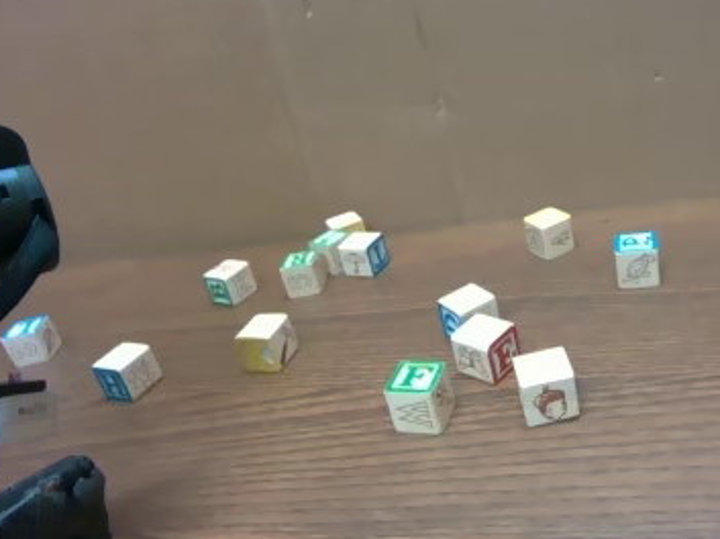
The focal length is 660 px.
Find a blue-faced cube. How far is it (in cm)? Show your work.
Position in the image: (633, 243)
Edge pixels: (635, 233), (638, 286)
Size in pixels = sqrt((638 - 635)^2 + (286 - 233)^2) = 53 px
Real size: about 3.8 cm
Depth = focal length * real size / size in pixels = 660 * 3.8 / 53 = 47.3 cm
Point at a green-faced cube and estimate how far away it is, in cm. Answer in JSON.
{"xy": [302, 266], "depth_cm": 57.0}
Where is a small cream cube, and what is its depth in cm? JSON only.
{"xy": [547, 225], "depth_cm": 54.1}
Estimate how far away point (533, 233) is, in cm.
55.3
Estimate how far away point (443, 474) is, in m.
0.356
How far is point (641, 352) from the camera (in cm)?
41.5
